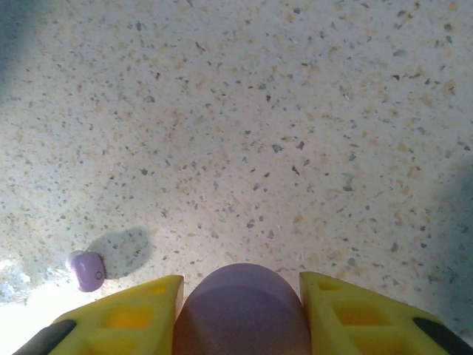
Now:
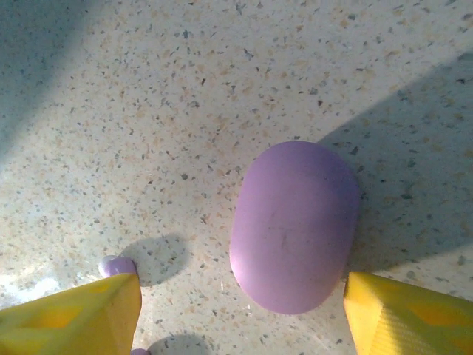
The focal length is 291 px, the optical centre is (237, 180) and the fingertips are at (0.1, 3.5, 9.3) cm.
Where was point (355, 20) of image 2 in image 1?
[300, 14]
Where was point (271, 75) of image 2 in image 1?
[222, 70]
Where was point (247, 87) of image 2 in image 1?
[199, 82]
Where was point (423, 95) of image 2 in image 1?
[363, 90]
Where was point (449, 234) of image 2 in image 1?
[385, 224]
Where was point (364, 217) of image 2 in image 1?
[311, 208]
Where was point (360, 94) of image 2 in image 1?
[305, 89]
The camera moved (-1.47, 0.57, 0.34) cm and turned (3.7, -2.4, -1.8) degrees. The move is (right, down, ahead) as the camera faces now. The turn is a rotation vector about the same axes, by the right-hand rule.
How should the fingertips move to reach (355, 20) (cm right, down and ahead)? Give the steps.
In image 1: (300, 14)
Lens distortion: small
With the camera's turn undone = (300, 14) rotated by (-3.7, 2.4, 1.8) degrees = (315, 39)
Parallax in x = 315 - 355 = -40 px
Pixels from centre = 315 - 237 = 78 px
Depth = (focal length × move right - pixels from centre × move ahead) / parallax = (291 × (-1.47) - 78 × 0.34) / (-40) = (-427.77 - 26.52) / (-40) = -454.29 / (-40) = 11.4 cm
Right of the camera = (x - centre x) × depth / focal length = (355 - 237) × 11.4 / 291 = 4.6 cm
Down from the camera = (y - centre y) × depth / focal length = (20 - 180) × 11.4 / 291 = -6.3 cm
Offset = (right, down, depth) - fingertips = (4.6, -6.3, 11.4) - (0.1, 3.5, 9.3) = (4.5, -9.8, 2.1) cm
Between the fingers? no
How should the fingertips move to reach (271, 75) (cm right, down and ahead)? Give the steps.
In image 1: (222, 70)
Lens distortion: small
With the camera's turn undone = (222, 70) rotated by (-3.7, 2.4, 1.8) degrees = (237, 91)
Parallax in x = 237 - 271 = -34 px
Pixels from centre = 237 - 237 = 0 px
Depth = (focal length × move right - pixels from centre × move ahead) / parallax = (291 × (-1.47) - 0 × 0.34) / (-34) = (-427.77 - 0) / (-34) = -427.77 / (-34) = 12.6 cm
Right of the camera = (x - centre x) × depth / focal length = (271 - 237) × 12.6 / 291 = 1.5 cm
Down from the camera = (y - centre y) × depth / focal length = (75 - 180) × 12.6 / 291 = -4.5 cm
Offset = (right, down, depth) - fingertips = (1.5, -4.5, 12.6) - (0.1, 3.5, 9.3) = (1.4, -8.0, 3.3) cm
Between the fingers? no
